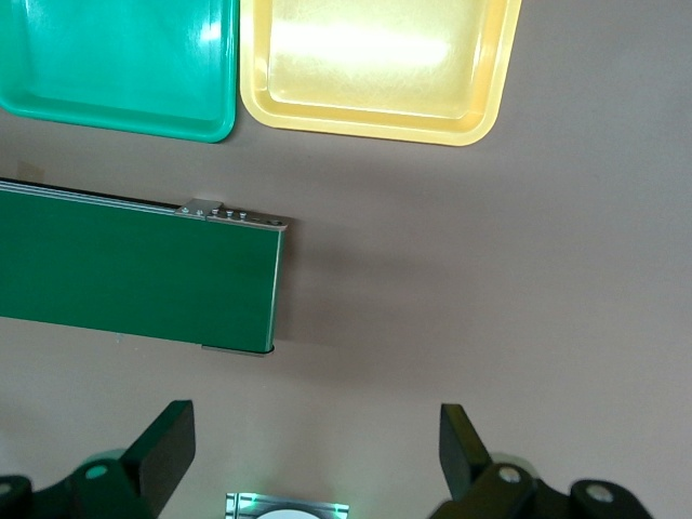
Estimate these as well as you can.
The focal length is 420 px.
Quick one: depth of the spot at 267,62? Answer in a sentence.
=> I'd estimate 436 millimeters.
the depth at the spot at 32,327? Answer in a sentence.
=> That's 558 millimeters.
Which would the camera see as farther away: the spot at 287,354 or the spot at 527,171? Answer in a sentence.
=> The spot at 287,354 is the farther one.
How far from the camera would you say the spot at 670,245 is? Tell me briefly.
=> Roughly 506 millimeters from the viewpoint.
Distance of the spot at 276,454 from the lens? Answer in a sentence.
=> It's roughly 633 millimeters from the lens.
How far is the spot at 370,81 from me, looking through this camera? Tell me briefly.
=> Depth: 444 millimeters.
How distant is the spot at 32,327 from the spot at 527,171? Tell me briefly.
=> Just about 663 millimeters.
